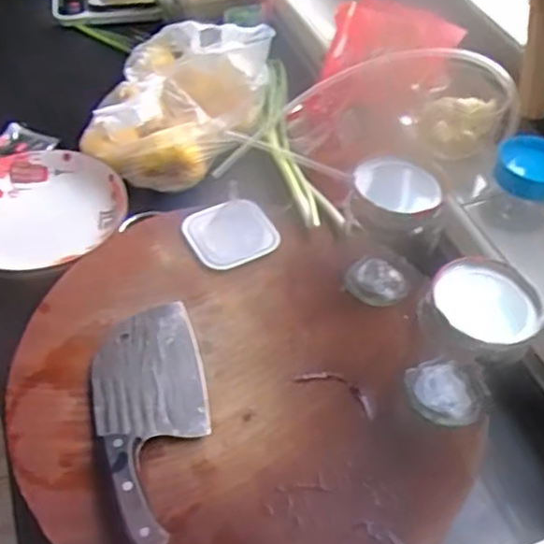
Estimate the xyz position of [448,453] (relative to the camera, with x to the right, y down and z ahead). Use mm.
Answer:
(155, 160, 573)

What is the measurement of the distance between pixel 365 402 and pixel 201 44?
0.559 meters

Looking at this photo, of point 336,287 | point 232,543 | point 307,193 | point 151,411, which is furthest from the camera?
point 307,193

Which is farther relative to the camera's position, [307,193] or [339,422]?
[307,193]

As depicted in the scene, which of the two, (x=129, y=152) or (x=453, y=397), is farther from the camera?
(x=129, y=152)

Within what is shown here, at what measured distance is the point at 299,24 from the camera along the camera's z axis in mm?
1098

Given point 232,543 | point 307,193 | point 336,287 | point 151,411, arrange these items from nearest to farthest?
point 232,543 < point 151,411 < point 336,287 < point 307,193

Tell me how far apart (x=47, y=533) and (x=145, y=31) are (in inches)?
35.38

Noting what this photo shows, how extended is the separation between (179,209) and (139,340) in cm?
19.2

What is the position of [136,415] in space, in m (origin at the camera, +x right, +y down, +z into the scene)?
(-0.120, 0.127, 0.582)

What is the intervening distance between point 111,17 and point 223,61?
17.47 inches

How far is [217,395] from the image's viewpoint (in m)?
0.607

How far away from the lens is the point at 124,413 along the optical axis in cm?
58.5

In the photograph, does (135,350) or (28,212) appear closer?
(135,350)

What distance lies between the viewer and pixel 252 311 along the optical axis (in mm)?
674

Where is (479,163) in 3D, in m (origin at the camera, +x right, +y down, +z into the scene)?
(0.245, -0.129, 0.768)

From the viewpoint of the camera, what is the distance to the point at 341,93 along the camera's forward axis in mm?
836

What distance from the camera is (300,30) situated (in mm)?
1110

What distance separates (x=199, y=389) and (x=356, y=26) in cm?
50.1

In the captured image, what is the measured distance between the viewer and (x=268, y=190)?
2.559 ft

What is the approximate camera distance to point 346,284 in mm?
696

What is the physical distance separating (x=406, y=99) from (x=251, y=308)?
0.320 meters

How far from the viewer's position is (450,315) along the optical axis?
19.40 inches
